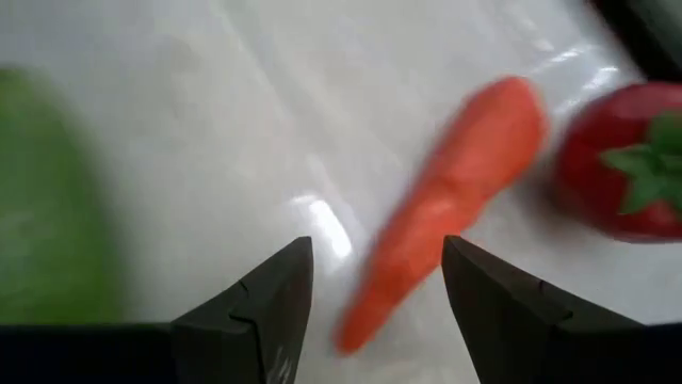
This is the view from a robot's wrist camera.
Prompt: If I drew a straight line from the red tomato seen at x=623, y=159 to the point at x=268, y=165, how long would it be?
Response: 16.0 cm

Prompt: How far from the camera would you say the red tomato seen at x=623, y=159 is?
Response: 14.3 cm

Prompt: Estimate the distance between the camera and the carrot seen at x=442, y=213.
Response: 15.1 cm

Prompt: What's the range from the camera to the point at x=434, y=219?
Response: 14.9 cm

